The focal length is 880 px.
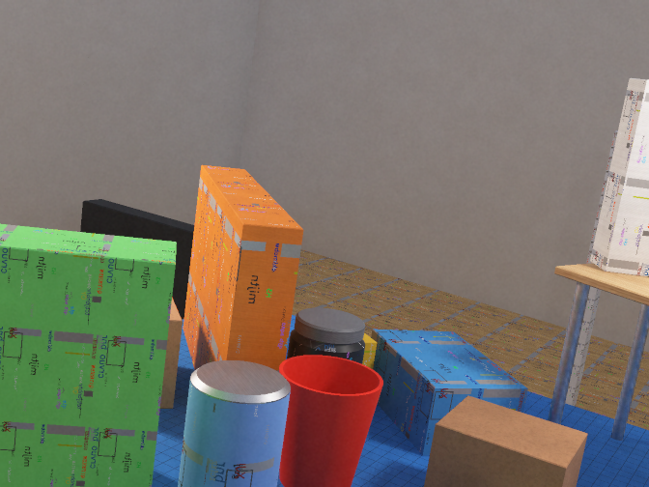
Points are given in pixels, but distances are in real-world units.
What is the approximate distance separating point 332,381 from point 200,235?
292 mm

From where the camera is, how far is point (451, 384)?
810mm

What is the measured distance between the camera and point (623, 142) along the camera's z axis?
31.74 inches

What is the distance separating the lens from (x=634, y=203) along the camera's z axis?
0.798m

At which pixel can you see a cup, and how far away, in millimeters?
(325, 419), 680 millimeters

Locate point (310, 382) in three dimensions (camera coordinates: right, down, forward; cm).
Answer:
(-1.2, 11.9, 75.1)

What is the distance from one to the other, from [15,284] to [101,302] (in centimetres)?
5.2

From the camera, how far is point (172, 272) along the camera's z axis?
0.536m

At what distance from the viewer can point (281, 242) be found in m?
0.739

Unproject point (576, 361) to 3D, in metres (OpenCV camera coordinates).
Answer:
(0.753, 0.354, 2.630)

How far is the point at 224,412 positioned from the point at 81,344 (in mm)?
121

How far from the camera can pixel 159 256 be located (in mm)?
546

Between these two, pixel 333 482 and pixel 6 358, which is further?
pixel 333 482

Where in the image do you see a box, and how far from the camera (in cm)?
(436,380), 81.4 cm

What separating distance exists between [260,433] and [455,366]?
0.296 m

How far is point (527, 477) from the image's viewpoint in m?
0.661

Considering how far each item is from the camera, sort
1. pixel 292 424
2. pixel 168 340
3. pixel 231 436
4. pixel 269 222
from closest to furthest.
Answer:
pixel 231 436 < pixel 292 424 < pixel 269 222 < pixel 168 340

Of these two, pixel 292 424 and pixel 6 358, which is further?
pixel 292 424

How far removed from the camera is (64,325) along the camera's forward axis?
0.534 m
